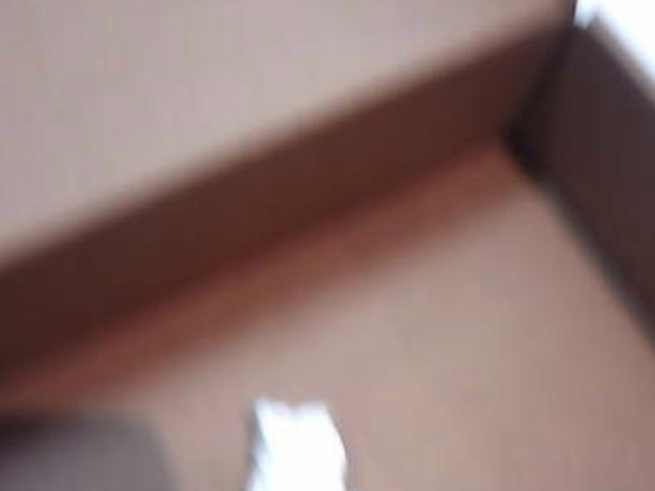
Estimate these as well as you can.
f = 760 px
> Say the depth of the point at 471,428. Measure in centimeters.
approximately 20.5 cm
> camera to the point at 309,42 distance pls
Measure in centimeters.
approximately 18.1 cm
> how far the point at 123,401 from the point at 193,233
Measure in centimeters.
approximately 5.0 cm
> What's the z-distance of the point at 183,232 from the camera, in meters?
approximately 0.187 m
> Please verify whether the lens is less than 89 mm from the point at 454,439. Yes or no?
no
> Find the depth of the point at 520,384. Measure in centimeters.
approximately 21.0 cm
